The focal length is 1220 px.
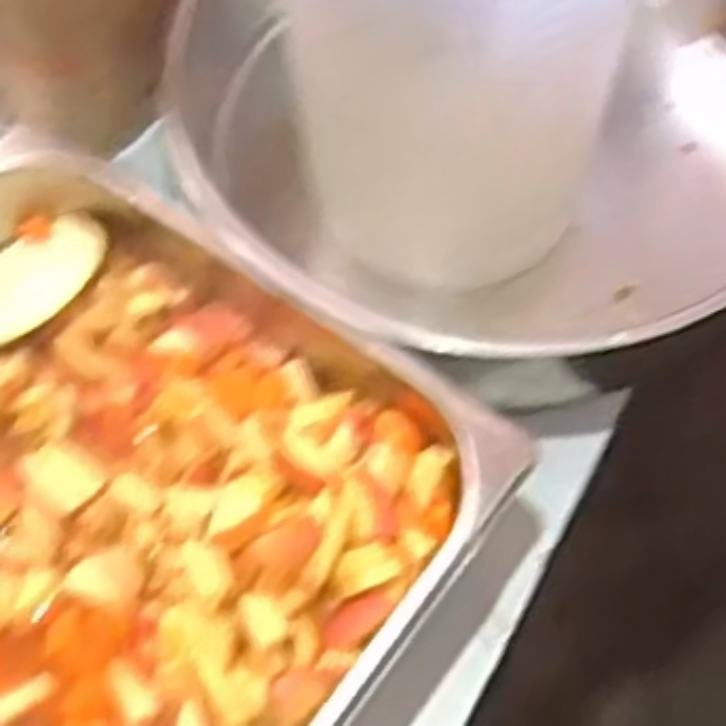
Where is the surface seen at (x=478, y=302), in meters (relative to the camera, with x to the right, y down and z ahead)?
(0.067, -0.035, 0.695)

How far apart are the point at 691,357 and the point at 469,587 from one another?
0.929 m

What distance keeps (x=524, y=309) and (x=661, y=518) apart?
31.47 inches

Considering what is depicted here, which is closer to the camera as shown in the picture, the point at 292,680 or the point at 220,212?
the point at 292,680

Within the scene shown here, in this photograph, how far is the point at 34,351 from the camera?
0.617 meters

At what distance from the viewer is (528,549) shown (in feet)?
2.083

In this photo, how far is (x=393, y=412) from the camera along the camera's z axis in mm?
588

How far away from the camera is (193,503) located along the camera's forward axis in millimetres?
587

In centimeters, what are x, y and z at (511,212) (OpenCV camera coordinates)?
(7.5, -7.6, 60.8)

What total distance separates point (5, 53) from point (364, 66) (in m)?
0.232

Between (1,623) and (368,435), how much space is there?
186mm

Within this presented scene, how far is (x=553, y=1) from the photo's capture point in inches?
19.34

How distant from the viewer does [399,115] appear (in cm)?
58.7

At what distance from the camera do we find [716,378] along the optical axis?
1463mm

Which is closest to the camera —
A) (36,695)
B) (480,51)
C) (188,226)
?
(480,51)

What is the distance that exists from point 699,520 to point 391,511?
0.930 metres

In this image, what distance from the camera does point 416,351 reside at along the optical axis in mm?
576

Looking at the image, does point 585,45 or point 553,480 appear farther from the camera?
point 553,480

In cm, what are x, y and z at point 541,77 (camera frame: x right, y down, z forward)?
(7.9, -12.6, 52.9)

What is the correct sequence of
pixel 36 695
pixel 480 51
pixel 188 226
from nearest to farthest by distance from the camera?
pixel 480 51
pixel 36 695
pixel 188 226

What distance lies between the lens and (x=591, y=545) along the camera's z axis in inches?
55.38

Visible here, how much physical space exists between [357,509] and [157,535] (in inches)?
3.91

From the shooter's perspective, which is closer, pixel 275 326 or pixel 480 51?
pixel 480 51
